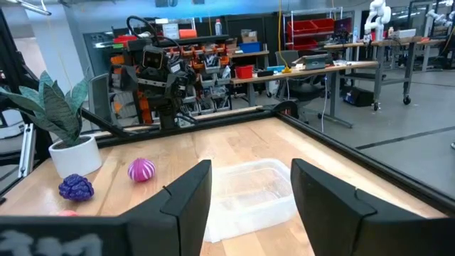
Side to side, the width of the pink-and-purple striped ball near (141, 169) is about 5.4cm.
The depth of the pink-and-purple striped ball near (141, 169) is 47.5cm.
